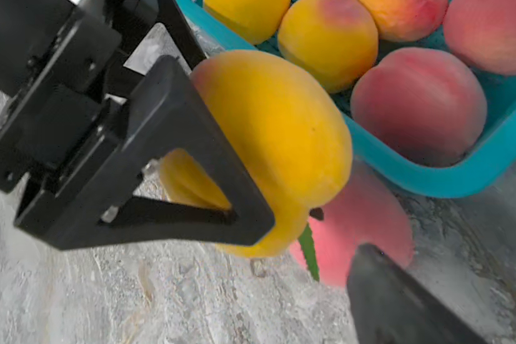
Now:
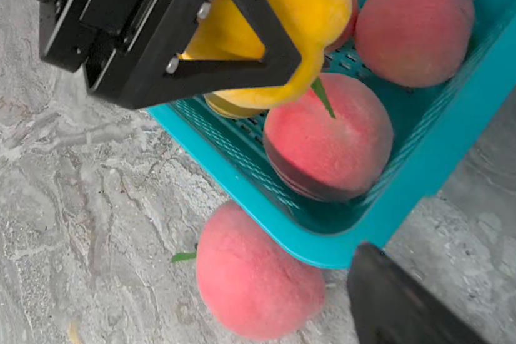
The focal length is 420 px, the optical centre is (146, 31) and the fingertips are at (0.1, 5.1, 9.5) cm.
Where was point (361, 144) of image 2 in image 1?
[458, 107]
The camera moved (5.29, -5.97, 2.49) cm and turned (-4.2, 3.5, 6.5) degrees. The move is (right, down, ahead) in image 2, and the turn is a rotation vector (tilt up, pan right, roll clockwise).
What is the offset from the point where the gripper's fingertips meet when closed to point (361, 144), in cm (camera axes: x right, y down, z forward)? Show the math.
In image 1: (458, 107)
Lens distortion: small
Without the rotation = (458, 107) rotated by (4.2, -3.5, -6.5) degrees = (422, 41)
Shift in y = 41 − 144 = -103 px
Pixels from centre = 41 − 31 = 10 px
Depth = (focal length × move down − pixels from centre × move ahead) ÷ shift = (420 × (-5.97) − 10 × 2.49) ÷ (-103) = (-2507.4 − 24.9) ÷ (-103) = -2532.3 ÷ (-103) = 24.6 cm
Right of the camera ≈ 12.6 cm
Down from the camera ≈ 6.2 cm
From the fingertips = (right, down, depth) − fingertips = (12.6, 6.2, 24.6) − (0.1, 5.1, 9.5) = (12.5, 1.1, 15.1) cm
Would closing now pinch that exact spot? no
